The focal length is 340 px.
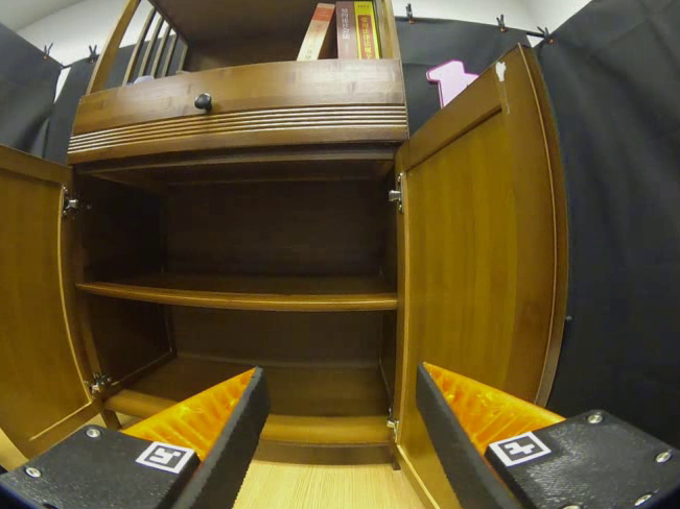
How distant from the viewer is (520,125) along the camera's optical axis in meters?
0.16

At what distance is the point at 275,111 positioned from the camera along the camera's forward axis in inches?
17.03

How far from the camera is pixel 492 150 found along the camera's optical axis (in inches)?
7.88

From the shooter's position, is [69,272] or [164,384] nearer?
[69,272]

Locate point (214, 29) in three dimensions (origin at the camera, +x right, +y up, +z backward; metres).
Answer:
(-0.371, 0.741, -0.722)

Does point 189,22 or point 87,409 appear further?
point 189,22

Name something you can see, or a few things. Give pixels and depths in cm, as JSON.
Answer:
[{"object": "brown wooden double-door shoe cabinet", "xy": [242, 134], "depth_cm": 43.3}]

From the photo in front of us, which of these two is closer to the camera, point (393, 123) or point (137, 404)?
point (393, 123)

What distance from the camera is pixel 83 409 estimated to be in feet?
1.37

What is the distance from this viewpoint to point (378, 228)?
0.82 meters

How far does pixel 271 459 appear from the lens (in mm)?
588

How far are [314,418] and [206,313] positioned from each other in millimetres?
439

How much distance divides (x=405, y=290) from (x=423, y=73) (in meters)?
0.89

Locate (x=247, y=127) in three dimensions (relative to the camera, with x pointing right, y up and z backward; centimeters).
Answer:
(-13.3, 20.3, -43.2)

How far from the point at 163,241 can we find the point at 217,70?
55.3 centimetres

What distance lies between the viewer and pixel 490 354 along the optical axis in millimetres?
213

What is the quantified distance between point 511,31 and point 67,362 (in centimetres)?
179.1

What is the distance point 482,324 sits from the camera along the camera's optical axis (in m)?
0.23
